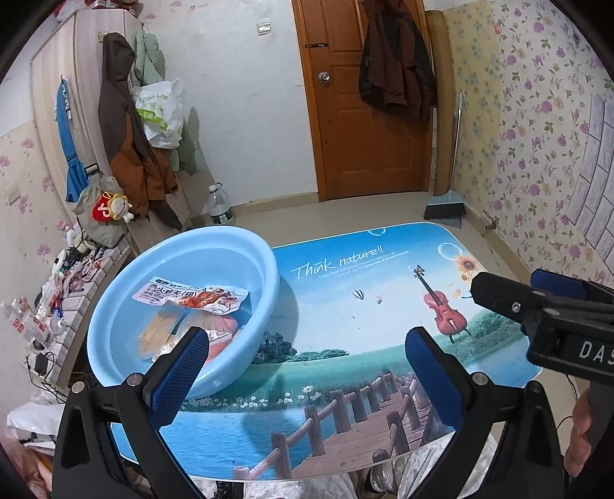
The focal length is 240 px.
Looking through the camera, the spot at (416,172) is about 160.2 cm away.
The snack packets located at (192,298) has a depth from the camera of 27.3 cm.
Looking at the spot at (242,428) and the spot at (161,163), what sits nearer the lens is the spot at (242,428).
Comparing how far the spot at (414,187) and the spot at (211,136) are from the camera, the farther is the spot at (414,187).
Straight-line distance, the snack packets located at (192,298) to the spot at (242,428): 16.9 cm.
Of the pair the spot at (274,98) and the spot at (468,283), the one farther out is the spot at (274,98).
